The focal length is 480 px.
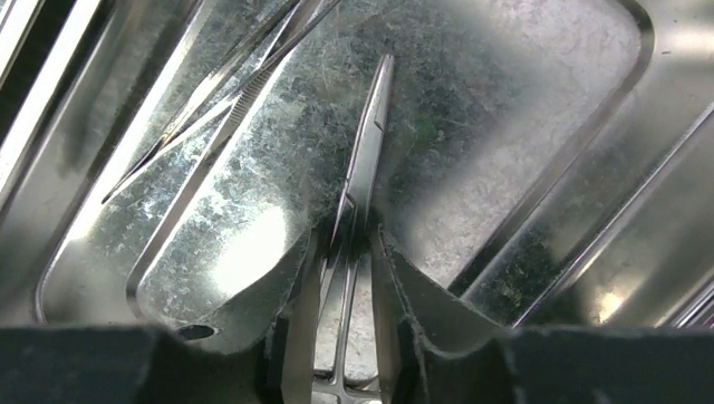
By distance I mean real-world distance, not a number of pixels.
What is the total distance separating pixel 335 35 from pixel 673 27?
9.9 cm

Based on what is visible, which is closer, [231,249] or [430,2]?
[430,2]

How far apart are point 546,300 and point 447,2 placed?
0.102 m

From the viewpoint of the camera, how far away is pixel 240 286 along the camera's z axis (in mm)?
163

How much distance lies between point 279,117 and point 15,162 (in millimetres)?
69

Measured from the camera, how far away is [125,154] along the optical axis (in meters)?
0.146

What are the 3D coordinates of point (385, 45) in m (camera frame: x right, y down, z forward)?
(0.008, -0.046, 0.141)

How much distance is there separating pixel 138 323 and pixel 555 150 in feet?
0.492

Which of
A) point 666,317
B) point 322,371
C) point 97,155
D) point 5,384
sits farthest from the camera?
point 322,371

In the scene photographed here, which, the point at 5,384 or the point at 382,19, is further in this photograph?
the point at 382,19

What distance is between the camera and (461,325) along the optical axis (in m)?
0.078

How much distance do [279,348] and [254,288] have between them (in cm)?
3.5

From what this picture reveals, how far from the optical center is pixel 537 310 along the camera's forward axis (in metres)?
0.166

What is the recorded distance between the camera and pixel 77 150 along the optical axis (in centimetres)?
13.8

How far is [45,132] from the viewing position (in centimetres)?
10.7

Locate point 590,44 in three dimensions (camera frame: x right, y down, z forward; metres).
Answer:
(0.069, -0.047, 0.142)

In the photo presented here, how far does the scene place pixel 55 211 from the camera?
0.476 feet

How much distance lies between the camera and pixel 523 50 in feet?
0.467

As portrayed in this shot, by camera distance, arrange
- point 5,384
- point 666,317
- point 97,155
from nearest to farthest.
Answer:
point 5,384
point 666,317
point 97,155

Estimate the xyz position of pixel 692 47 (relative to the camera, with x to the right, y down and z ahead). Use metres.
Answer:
(0.099, -0.046, 0.141)

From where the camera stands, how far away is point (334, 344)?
17.1 centimetres

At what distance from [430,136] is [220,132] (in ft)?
0.212
